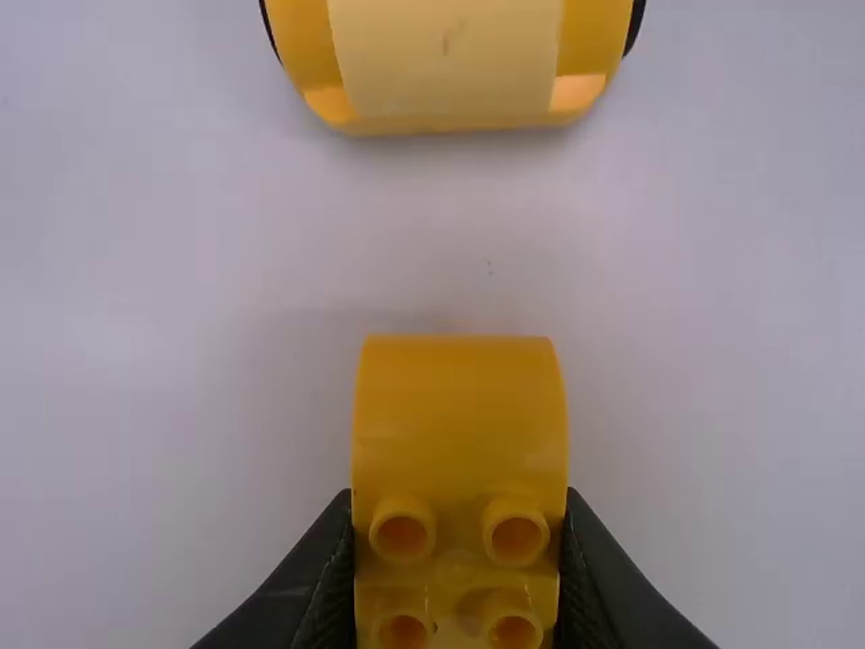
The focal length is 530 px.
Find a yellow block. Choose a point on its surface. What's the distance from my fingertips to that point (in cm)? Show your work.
Where the fingertips would meet: pixel (446, 521), depth ~ 9.5 cm
Yellow block: pixel (461, 467), depth ~ 7.7 cm
Forward = object depth - fingertip depth = 7.7 - 9.5 = -1.8 cm
Right of the fingertips ~ 0.2 cm
Down from the fingertips ~ -1.5 cm
Distance = sqrt(forward**2 + right**2 + down**2) = sqrt((-1.8)**2 + 0.2**2 + (-1.5)**2) = 2.4 cm
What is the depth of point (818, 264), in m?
0.107
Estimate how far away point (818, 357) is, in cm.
10.8
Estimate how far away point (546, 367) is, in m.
0.084
